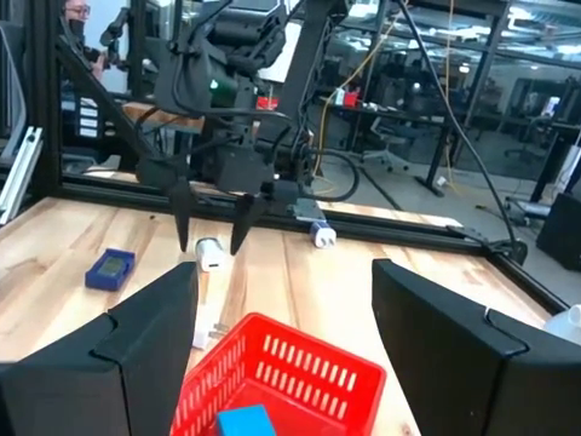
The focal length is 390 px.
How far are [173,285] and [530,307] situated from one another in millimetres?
590

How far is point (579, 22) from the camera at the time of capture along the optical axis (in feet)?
13.688

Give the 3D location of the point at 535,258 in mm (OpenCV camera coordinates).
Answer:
(1819, 302, 3099)

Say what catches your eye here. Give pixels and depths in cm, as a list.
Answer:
- plug (210, 253): 47.7 cm

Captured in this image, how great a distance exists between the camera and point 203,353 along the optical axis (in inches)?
13.58

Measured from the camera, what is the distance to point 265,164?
1.314ft

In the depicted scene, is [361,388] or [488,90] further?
[488,90]

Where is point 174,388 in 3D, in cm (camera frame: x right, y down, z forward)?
(-2.5, 3.7, 8.4)

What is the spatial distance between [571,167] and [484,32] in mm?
1730

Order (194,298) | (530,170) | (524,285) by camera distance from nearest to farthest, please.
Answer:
1. (194,298)
2. (524,285)
3. (530,170)

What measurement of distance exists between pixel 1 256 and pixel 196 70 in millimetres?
303

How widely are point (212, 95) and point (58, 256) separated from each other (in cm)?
26.7

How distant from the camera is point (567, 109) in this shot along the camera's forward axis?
4.023 meters

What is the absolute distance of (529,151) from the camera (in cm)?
432.7

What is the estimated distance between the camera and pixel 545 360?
0.060 m

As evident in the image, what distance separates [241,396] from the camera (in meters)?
0.304

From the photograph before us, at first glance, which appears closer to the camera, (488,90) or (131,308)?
(131,308)

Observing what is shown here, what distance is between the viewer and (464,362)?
0.070m
